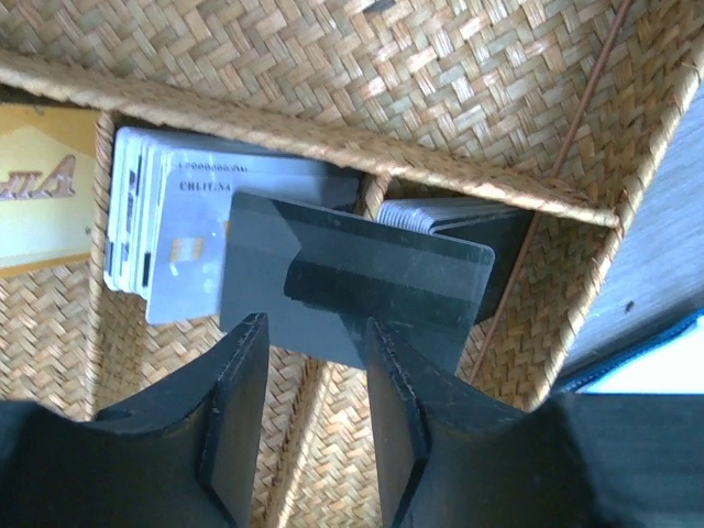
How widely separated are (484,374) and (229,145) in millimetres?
165

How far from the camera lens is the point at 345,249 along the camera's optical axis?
0.155 m

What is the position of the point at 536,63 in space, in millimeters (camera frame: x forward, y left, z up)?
(193, -73, 80)

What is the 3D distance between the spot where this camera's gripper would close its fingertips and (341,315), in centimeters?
1.6

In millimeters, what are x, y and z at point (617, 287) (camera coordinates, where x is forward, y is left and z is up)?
(237, -128, -11)

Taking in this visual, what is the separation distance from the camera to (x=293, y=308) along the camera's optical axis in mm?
165

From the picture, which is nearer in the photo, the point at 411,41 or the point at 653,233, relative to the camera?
the point at 411,41

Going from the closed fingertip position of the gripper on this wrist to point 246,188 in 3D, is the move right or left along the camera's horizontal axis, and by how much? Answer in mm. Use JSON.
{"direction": "left", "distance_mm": 23}

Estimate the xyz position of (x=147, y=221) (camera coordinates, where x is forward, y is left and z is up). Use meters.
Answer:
(0.147, 0.065, 0.013)

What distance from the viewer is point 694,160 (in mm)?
214

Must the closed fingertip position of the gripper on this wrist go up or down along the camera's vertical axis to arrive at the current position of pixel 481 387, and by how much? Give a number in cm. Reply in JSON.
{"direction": "down", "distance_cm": 4.3}

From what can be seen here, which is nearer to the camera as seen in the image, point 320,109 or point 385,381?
point 385,381

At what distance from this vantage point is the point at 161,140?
141mm

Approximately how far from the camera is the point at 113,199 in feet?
0.478

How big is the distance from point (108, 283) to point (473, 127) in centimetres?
15.5

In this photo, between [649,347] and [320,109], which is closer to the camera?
[320,109]

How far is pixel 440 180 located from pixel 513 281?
9.7cm

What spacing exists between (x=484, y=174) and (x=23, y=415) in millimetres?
163

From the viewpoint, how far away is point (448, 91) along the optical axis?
0.195 metres

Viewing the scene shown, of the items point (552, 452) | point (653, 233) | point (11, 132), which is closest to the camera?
point (552, 452)

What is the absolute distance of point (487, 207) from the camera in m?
0.185

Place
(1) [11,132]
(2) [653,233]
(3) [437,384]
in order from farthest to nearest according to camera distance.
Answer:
(2) [653,233] > (1) [11,132] > (3) [437,384]

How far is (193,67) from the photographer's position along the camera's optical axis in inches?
7.30

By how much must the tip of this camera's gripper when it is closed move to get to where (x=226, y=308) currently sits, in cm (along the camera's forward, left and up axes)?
(2.0, 3.3, 0.3)

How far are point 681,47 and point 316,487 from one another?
0.264m

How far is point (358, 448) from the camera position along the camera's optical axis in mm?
267

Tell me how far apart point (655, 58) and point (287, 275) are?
14.6 cm
